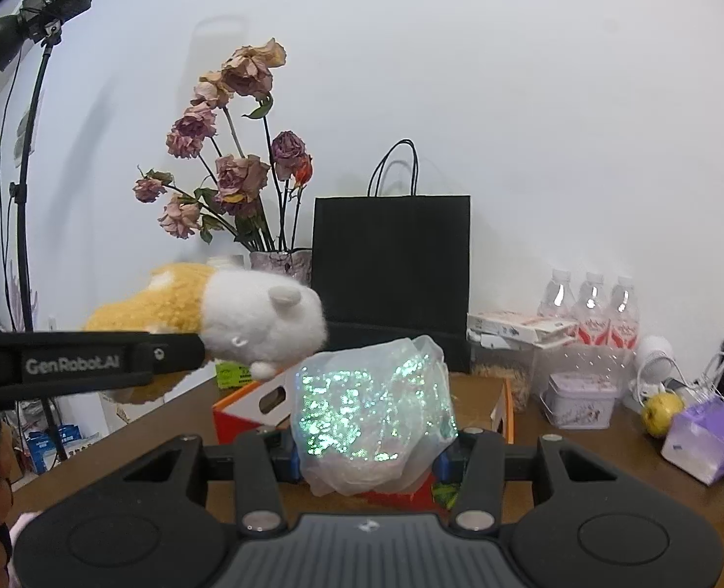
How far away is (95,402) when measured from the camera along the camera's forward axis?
1.094 metres

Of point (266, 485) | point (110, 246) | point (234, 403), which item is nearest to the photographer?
point (266, 485)

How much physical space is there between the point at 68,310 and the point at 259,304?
1.423 metres

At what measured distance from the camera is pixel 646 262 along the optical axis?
501mm

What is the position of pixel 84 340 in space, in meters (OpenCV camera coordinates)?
(-0.084, 0.012, 0.086)

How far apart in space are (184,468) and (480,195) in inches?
24.28

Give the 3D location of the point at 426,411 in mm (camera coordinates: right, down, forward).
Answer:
(19, 34, 100)

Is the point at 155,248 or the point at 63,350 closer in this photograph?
the point at 63,350

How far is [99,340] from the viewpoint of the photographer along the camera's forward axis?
9.2cm

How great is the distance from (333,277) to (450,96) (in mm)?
393

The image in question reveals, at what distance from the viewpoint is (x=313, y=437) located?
95mm

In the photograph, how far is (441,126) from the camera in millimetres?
595

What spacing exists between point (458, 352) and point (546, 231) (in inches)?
10.47

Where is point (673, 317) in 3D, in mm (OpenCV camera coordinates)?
(577, 26, 489)

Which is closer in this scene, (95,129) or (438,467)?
(438,467)

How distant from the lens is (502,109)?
0.553 metres

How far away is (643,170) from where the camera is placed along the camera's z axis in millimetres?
479

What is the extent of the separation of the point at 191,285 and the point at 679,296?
74.0 centimetres

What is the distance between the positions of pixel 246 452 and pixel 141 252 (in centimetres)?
100.7

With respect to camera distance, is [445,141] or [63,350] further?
[445,141]

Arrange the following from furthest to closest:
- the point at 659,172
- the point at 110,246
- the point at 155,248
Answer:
1. the point at 110,246
2. the point at 155,248
3. the point at 659,172

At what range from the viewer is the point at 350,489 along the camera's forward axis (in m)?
0.093

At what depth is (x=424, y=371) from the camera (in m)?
0.108
